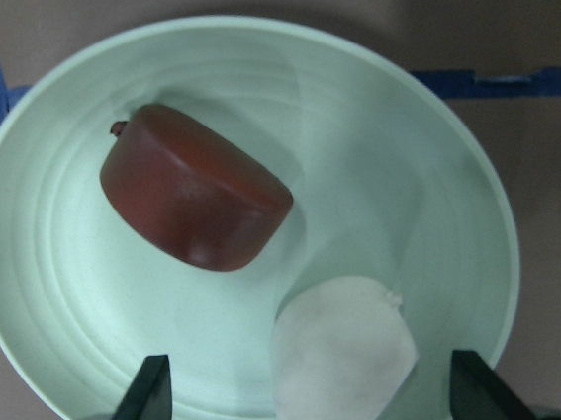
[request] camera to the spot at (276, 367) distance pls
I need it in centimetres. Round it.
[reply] 17 centimetres, roughly.
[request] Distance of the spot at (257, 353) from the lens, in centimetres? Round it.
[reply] Estimated at 20 centimetres.
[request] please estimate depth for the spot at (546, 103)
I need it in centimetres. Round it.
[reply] 16 centimetres.
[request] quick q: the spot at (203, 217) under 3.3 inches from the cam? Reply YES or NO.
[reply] NO
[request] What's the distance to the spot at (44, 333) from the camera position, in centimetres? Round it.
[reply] It's 19 centimetres away.
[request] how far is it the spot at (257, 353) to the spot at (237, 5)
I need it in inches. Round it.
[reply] My estimate is 6 inches.
